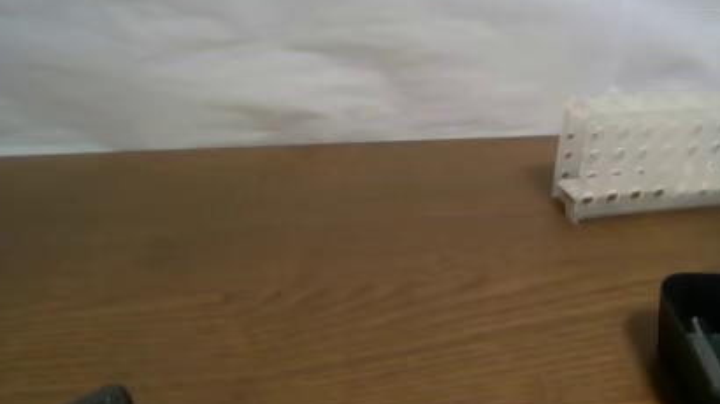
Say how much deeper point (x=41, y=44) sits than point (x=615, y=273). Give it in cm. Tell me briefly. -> By about 17.7 cm.
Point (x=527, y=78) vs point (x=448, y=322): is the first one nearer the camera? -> no
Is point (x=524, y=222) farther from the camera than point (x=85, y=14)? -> no
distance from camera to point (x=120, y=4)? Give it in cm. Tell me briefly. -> It's roughly 56.4 cm from the lens.
